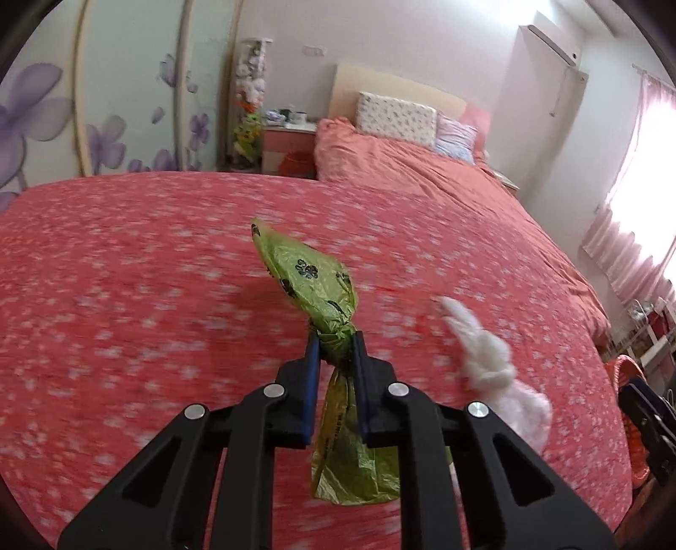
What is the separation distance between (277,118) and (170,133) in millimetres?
909

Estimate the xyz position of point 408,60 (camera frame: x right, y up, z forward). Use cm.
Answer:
(62.7, 189.9, 164.3)

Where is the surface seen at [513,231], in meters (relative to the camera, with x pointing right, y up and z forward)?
(0.367, 0.094, 0.446)

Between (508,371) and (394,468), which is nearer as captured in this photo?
(394,468)

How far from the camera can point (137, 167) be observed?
913mm

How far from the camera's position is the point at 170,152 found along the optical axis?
3.932 ft

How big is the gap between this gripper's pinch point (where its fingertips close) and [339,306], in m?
0.020

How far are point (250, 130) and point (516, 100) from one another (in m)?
2.716

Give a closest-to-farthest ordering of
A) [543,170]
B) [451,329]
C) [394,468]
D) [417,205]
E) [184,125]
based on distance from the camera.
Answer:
1. [394,468]
2. [451,329]
3. [417,205]
4. [184,125]
5. [543,170]

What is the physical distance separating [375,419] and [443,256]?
0.931 ft

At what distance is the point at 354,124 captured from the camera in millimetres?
1871

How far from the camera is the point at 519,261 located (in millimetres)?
357

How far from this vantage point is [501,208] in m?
1.374

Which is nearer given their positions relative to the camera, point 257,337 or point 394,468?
point 394,468

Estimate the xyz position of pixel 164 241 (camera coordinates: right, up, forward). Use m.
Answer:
(-0.185, 0.038, 0.233)

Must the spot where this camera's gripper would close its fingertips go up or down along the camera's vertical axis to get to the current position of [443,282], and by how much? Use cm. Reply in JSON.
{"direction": "up", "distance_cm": 2.8}

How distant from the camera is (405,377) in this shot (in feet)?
0.602

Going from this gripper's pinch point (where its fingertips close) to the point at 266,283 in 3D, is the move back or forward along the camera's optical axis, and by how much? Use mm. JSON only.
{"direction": "forward", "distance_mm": 93}

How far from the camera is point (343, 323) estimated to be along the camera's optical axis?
0.400 feet

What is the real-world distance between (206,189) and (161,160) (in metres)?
1.256

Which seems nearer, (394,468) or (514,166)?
(394,468)

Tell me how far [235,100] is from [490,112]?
96.75 inches

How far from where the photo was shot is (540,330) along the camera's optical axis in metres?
0.249

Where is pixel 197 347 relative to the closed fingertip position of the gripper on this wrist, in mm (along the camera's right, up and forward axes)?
(-100, -17, 34)

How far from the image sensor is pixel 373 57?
163.8 cm

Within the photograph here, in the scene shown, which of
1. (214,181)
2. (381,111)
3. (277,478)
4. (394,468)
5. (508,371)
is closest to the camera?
(394,468)

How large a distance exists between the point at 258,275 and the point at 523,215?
1832 mm
